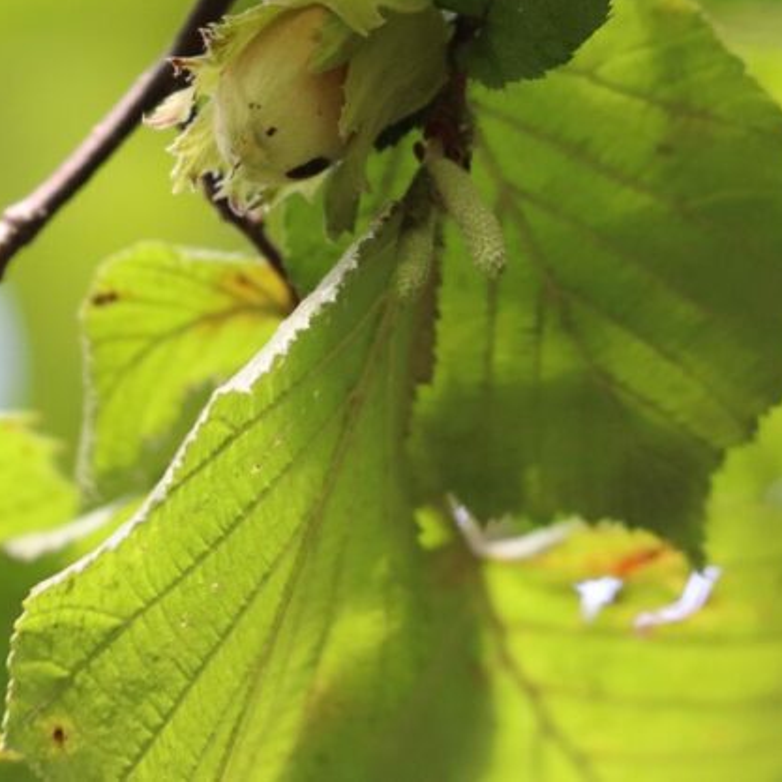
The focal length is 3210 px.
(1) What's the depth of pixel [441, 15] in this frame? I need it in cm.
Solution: 28.9 cm.
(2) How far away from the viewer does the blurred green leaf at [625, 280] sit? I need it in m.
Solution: 0.326 m.
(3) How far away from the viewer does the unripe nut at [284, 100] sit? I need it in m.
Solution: 0.282 m.
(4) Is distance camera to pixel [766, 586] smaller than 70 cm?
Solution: Yes.
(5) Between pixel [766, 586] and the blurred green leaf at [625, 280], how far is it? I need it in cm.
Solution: 11.6 cm.
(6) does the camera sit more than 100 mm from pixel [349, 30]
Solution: Yes.
